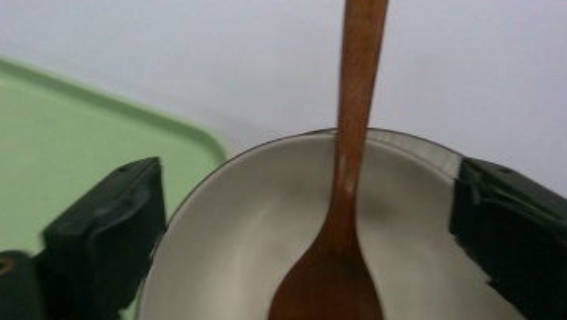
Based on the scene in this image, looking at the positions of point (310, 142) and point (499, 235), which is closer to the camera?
point (499, 235)

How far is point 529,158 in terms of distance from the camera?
0.690ft

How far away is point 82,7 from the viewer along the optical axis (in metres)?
0.266

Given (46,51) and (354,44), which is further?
(46,51)

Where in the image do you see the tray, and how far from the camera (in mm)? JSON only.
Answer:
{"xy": [15, 137], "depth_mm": 201}

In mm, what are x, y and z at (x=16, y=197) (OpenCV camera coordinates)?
(-145, 21, 183)

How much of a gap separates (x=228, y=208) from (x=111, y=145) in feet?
0.365

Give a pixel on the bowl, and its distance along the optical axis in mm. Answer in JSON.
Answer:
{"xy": [417, 279], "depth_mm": 135}

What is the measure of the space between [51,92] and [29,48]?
5.7cm

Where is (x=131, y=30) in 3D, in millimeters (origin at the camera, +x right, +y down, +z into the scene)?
(-114, -98, 254)

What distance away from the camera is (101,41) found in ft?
0.811

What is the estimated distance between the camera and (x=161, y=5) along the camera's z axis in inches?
10.58

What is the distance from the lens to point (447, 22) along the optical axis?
267mm

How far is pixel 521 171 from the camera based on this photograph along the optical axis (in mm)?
206

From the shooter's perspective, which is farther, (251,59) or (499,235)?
(251,59)

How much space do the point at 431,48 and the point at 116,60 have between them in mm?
229

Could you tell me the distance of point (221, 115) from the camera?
21.7 cm

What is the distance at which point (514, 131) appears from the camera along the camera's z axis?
219 millimetres

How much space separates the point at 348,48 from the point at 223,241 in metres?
0.085
